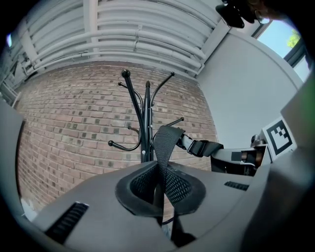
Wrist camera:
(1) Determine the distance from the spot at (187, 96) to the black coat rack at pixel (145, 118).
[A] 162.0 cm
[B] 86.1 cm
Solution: B
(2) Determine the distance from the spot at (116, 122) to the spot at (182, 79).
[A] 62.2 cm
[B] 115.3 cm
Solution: B
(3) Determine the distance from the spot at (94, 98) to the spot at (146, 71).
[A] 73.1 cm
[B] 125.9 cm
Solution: A
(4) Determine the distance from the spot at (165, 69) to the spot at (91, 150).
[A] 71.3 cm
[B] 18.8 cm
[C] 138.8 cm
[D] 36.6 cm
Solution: C
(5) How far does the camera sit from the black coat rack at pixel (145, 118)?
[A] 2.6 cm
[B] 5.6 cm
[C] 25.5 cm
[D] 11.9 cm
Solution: C
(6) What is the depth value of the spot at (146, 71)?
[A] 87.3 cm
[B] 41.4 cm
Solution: A
